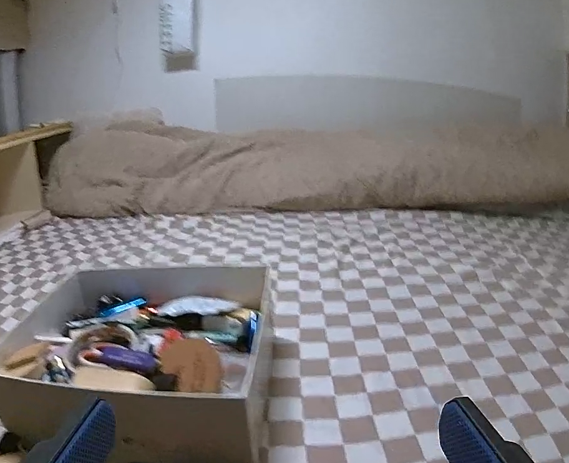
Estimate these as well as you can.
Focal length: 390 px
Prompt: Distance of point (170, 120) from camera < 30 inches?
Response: No.

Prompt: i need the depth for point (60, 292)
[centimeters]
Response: 48.7 centimeters.

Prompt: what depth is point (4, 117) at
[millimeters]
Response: 1239 millimeters.

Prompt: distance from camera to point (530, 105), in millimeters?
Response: 1253 millimeters.

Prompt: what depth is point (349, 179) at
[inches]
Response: 42.0 inches.

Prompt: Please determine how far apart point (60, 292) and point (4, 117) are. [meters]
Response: 1.263 meters.

